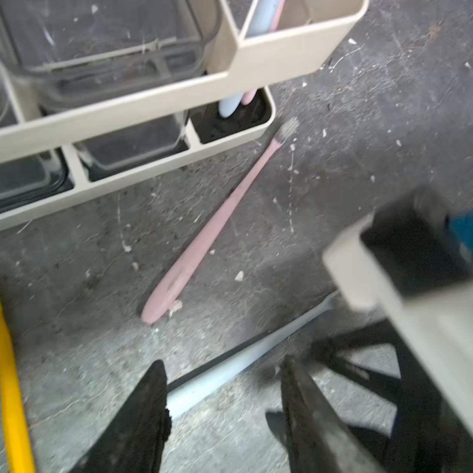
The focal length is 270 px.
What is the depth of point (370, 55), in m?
0.27
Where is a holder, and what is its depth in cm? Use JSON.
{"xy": [278, 58], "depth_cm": 11.5}
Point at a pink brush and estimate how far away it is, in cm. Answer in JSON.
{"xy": [216, 221], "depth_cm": 20.3}
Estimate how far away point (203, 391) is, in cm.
18.6
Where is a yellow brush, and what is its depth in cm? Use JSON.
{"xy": [6, 351], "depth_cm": 15.4}
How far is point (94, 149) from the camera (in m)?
0.17
